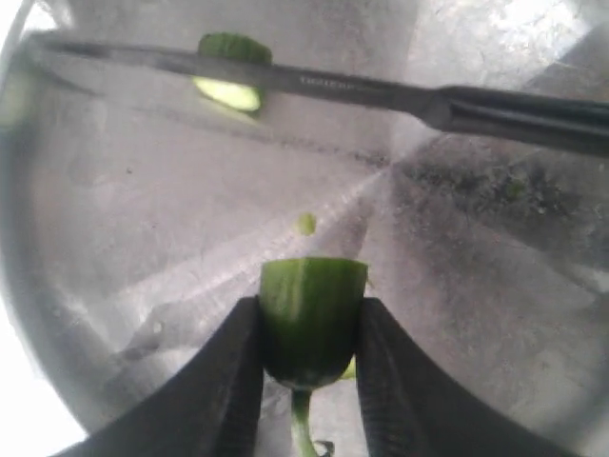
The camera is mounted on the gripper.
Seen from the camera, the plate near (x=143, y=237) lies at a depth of 14.8cm.
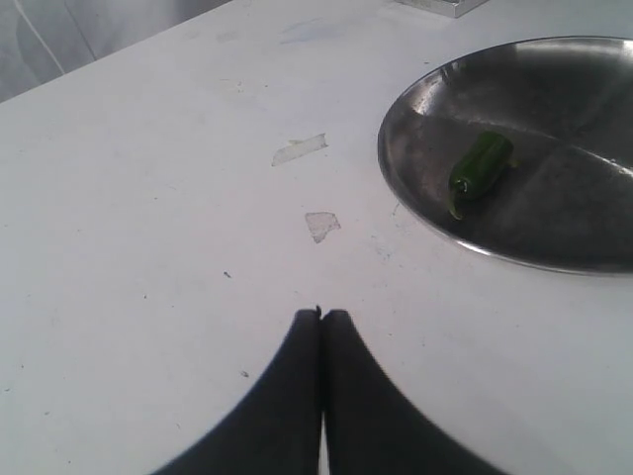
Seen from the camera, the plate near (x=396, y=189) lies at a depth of 32.8cm.
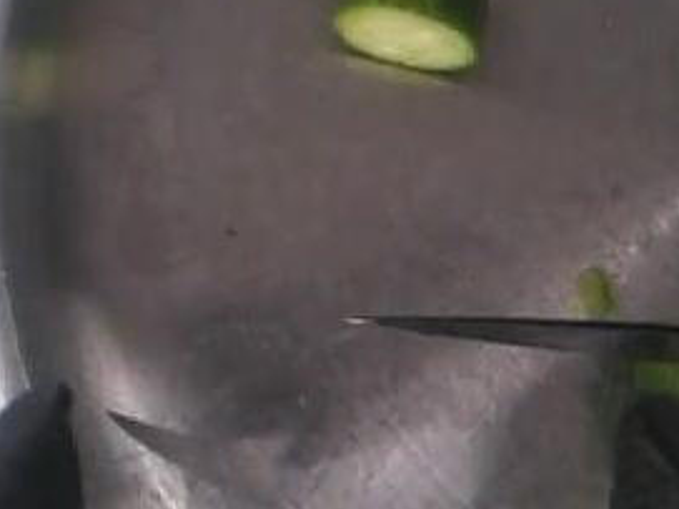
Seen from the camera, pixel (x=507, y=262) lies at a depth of 19.4cm.
